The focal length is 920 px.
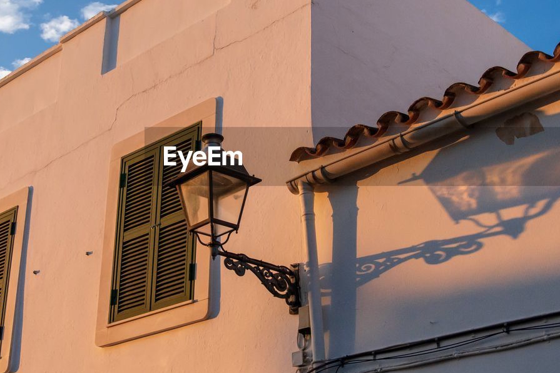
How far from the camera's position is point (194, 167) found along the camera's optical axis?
18.0ft

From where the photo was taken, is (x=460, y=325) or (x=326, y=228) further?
(x=326, y=228)

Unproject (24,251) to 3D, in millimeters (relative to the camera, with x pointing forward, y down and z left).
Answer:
(8478, 606, 2366)

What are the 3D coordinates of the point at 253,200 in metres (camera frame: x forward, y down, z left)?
(6.61, 0.10, 0.19)

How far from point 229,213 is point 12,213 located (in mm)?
4036

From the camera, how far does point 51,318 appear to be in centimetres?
782

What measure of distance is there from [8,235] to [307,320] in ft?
13.4

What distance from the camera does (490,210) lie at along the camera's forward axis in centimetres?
525

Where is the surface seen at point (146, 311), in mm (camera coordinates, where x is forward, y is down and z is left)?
(6961, 945, 1010)

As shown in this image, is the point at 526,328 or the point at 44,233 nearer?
the point at 526,328

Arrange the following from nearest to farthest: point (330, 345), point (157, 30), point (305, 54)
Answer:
point (330, 345), point (305, 54), point (157, 30)

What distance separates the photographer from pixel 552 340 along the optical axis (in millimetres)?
4716

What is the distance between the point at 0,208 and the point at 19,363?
1.77 m

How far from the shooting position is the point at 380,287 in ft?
18.5

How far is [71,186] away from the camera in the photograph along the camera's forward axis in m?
8.29

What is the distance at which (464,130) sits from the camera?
5.44 m

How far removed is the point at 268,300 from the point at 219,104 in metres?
1.80

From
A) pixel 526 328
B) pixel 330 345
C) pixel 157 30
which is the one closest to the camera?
pixel 526 328

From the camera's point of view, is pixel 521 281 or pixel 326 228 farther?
pixel 326 228

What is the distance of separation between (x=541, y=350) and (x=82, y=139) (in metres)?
5.01

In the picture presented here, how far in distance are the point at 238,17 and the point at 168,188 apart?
4.99 feet

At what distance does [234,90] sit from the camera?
7.16m

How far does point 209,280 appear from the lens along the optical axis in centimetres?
656
